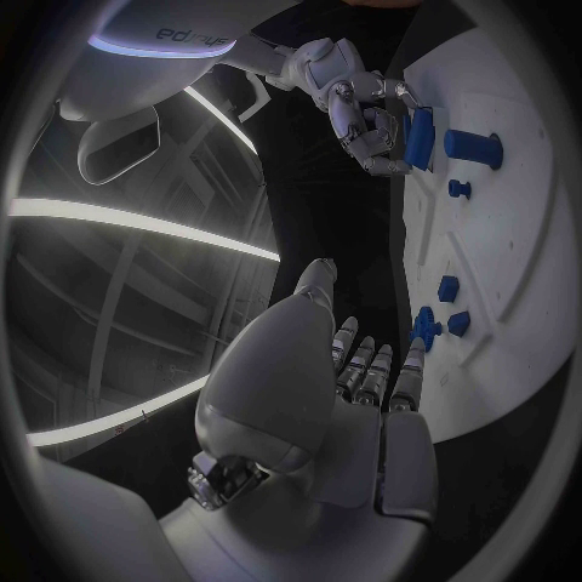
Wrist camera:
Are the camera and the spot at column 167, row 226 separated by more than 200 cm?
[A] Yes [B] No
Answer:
B
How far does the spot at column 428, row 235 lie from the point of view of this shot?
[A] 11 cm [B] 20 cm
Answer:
B
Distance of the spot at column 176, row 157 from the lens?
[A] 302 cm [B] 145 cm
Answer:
B
